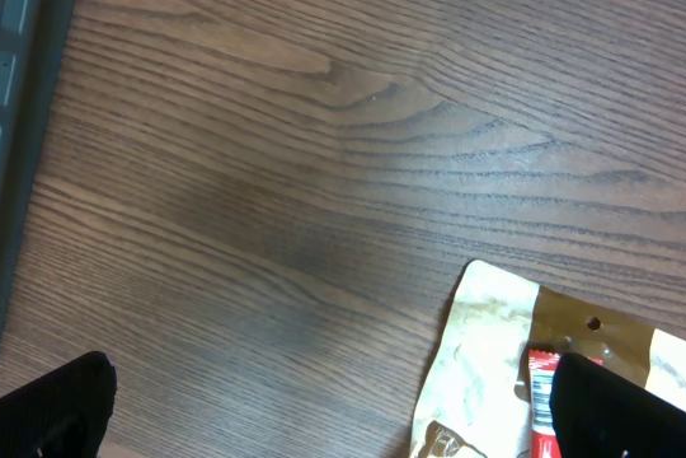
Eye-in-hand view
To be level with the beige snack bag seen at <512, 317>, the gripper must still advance 123 millimeters.
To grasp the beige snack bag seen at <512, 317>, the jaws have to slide right.
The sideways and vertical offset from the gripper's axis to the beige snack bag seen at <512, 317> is 109 millimeters right and 80 millimeters down.
